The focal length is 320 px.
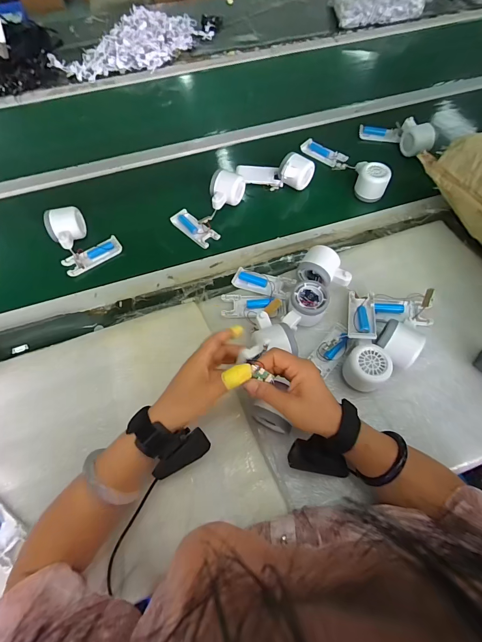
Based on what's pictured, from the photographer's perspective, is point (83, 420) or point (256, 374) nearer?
point (256, 374)

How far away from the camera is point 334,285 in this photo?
20.48 inches

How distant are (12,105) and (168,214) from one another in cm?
58.3

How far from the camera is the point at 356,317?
48.2 centimetres

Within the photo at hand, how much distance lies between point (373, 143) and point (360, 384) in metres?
0.579

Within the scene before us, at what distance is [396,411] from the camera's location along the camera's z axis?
18.00 inches

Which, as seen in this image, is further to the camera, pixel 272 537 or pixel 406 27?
pixel 406 27

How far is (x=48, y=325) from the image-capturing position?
519mm

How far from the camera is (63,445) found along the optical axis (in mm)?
429

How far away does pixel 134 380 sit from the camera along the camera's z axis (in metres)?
0.470

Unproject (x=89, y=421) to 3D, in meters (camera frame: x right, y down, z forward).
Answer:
(-0.213, 0.141, 0.446)

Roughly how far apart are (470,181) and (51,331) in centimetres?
71.4

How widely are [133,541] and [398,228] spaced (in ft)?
2.127

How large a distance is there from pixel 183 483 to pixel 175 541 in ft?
0.212

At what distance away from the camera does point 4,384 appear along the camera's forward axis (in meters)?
0.479

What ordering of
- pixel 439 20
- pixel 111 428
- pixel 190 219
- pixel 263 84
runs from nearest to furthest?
pixel 111 428 → pixel 190 219 → pixel 263 84 → pixel 439 20

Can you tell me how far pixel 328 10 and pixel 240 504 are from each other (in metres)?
1.419

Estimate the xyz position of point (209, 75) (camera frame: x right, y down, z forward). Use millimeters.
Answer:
(-86, -664, 854)

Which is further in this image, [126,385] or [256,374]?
[126,385]

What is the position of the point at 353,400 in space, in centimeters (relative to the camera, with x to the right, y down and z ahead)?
(16.6, 11.8, 46.9)

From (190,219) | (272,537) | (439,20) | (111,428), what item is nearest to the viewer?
(272,537)

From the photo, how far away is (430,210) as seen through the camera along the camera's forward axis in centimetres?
61.9

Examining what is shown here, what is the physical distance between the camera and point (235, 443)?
1.399 feet
